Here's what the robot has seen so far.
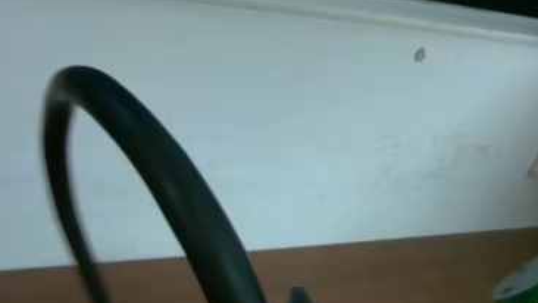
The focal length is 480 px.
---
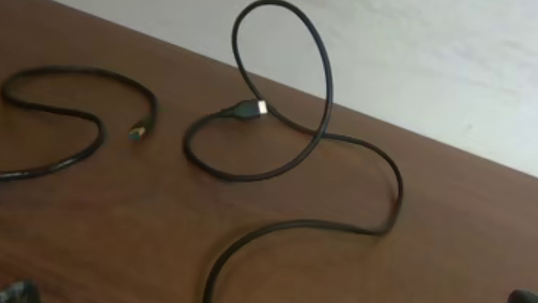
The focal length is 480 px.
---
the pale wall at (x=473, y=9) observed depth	0.537 m
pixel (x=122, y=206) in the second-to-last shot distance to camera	0.605 m
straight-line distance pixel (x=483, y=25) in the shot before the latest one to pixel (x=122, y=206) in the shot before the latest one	0.539 m
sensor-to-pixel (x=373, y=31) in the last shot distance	0.577 m
